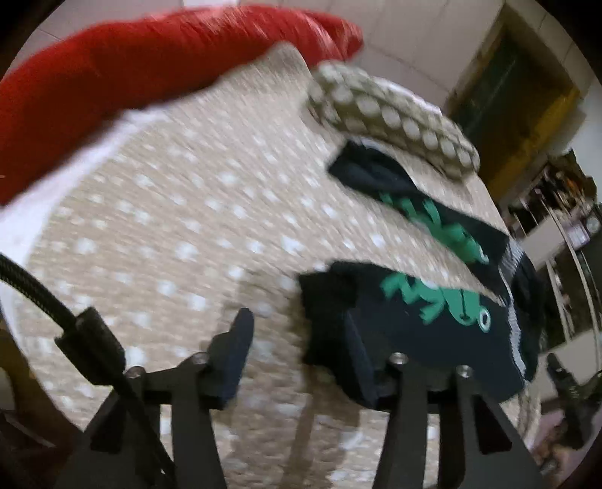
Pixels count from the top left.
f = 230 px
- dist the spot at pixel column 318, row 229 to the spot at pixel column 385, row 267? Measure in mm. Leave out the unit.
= 75
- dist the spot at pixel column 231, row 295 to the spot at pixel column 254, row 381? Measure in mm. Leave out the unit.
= 66
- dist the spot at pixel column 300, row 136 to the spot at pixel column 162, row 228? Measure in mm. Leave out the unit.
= 254
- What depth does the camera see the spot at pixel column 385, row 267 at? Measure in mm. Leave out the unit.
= 207
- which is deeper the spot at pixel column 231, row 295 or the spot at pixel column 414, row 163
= spot at pixel column 414, row 163
